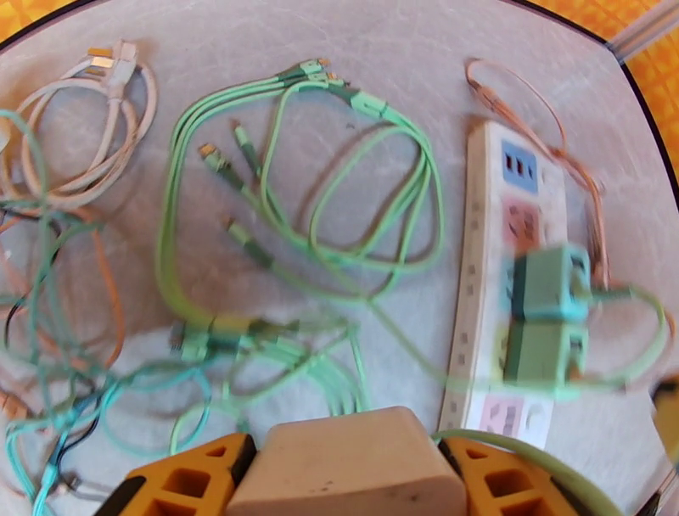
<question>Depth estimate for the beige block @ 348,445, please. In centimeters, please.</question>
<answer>8.0 centimeters</answer>
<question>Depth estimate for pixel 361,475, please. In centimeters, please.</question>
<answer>6.2 centimeters</answer>
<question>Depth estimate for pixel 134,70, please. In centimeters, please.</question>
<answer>19.2 centimeters</answer>
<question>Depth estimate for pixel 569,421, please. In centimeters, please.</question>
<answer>23.5 centimeters</answer>
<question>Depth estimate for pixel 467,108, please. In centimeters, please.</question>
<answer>25.1 centimeters</answer>
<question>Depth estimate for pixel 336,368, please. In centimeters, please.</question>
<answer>19.9 centimeters</answer>
